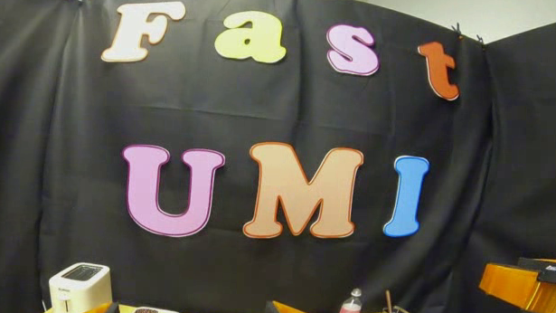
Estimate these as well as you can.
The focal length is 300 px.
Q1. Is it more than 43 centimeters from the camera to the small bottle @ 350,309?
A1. yes

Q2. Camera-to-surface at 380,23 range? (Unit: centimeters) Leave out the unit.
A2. 99.1

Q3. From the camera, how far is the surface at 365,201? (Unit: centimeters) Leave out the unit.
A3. 90.8

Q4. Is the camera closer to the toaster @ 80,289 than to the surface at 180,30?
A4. yes

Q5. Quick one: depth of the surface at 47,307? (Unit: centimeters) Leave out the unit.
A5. 61.0

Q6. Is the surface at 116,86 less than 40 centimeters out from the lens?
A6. no

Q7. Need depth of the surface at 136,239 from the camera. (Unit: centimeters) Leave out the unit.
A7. 76.1

